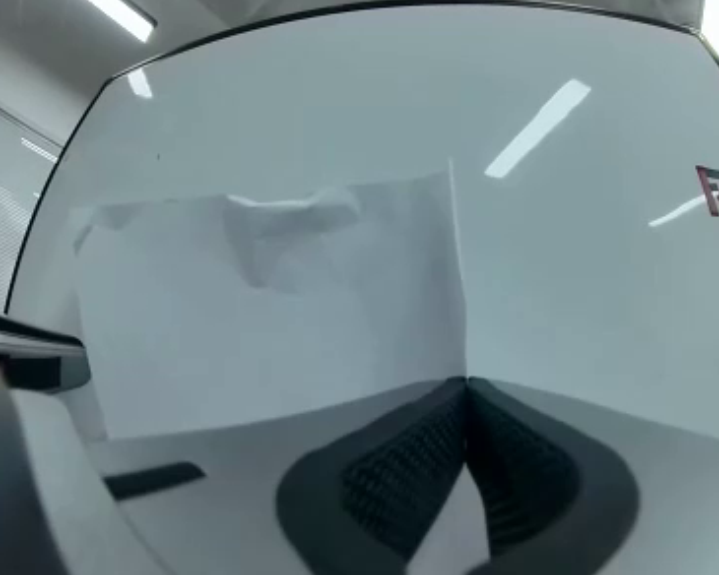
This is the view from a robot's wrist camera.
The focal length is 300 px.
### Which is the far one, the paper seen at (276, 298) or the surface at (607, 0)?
the surface at (607, 0)

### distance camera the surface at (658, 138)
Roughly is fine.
17 cm

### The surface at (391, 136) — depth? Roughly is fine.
26 cm

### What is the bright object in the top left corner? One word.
Light

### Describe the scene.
A gripper with textured fingers is in front of a large, glossy, pale surface with a dark edge. A creased white sheet is against the surface, and bright strip-shaped reflections show on it.

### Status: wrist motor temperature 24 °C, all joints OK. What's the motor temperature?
It's 24 °C.

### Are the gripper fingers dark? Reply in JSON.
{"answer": "yes"}

